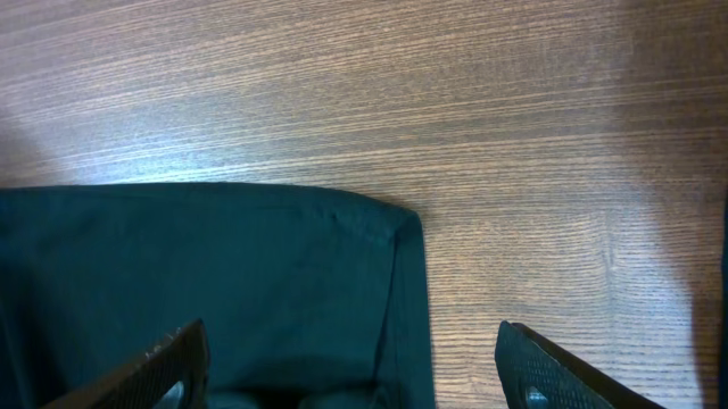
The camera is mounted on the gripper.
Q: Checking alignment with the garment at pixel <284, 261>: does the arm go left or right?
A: left
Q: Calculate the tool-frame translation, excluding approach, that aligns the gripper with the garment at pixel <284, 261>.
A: left by 4.9 centimetres and down by 6.0 centimetres
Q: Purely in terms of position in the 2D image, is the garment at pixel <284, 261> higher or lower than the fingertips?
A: higher
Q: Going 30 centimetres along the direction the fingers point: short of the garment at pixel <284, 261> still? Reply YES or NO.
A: NO
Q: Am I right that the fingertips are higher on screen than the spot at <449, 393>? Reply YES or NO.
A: YES
